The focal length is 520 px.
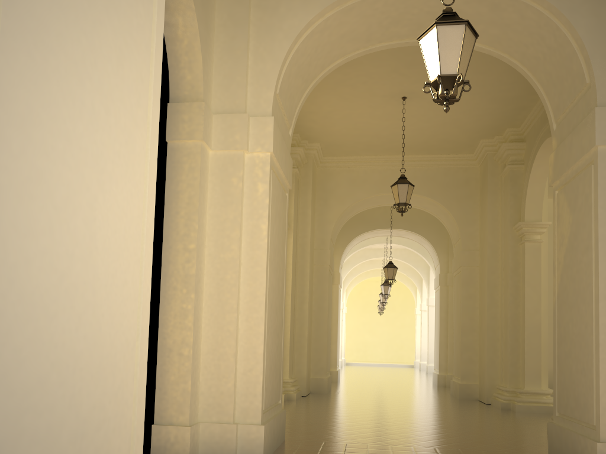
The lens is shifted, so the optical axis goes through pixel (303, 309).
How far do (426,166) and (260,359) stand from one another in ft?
33.8

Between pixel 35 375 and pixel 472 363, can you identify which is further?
pixel 472 363

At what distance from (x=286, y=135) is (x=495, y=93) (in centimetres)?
586

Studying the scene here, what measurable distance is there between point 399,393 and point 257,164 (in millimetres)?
10408

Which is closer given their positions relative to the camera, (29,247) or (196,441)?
(29,247)

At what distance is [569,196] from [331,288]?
9.39 meters

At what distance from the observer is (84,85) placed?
218cm

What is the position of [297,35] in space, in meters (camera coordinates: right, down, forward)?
(-0.07, -3.25, 6.14)

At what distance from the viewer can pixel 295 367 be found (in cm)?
1340

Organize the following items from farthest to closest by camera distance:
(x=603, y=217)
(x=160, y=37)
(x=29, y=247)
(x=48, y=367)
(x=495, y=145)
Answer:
1. (x=495, y=145)
2. (x=603, y=217)
3. (x=160, y=37)
4. (x=48, y=367)
5. (x=29, y=247)

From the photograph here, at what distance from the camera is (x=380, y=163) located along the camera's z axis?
14369 millimetres

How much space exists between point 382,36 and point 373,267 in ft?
81.5

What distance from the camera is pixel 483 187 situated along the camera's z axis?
13556 mm

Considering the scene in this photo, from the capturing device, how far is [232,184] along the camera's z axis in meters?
6.00

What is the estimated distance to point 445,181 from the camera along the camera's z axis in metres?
14.2

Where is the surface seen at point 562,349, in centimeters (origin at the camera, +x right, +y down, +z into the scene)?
(326, 50, 651)

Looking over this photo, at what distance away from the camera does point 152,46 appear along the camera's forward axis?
2871 mm

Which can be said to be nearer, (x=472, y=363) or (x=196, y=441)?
(x=196, y=441)

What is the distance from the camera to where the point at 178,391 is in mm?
5604

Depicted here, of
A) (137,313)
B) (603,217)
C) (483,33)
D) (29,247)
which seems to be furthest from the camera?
(483,33)

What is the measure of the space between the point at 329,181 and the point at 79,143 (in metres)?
12.9

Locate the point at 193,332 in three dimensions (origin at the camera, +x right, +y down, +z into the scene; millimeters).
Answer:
(-1191, 250, 5655)

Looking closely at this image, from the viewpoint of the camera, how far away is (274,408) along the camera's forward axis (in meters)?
6.71
